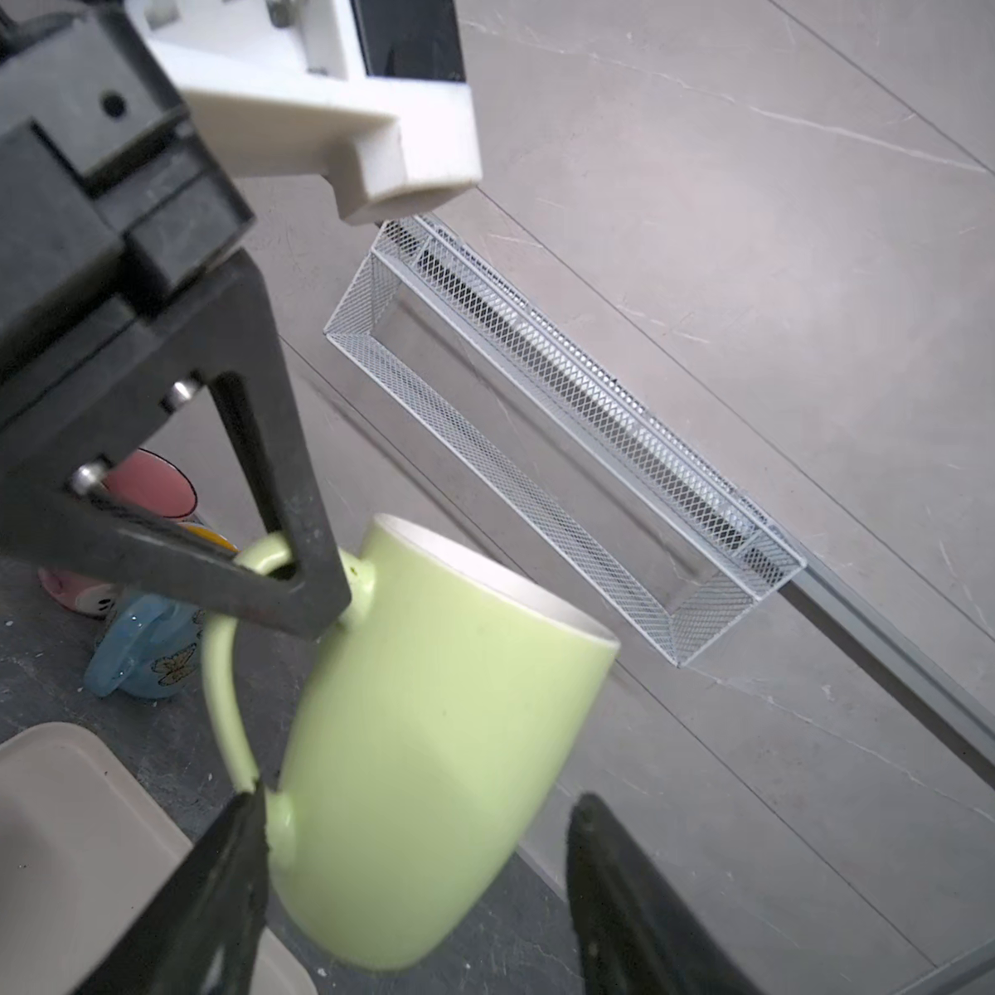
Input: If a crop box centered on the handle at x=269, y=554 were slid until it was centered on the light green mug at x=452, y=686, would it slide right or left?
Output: Right.
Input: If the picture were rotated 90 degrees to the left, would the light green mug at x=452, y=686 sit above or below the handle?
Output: Above.
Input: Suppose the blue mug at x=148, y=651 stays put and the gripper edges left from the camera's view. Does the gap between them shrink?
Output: Yes.
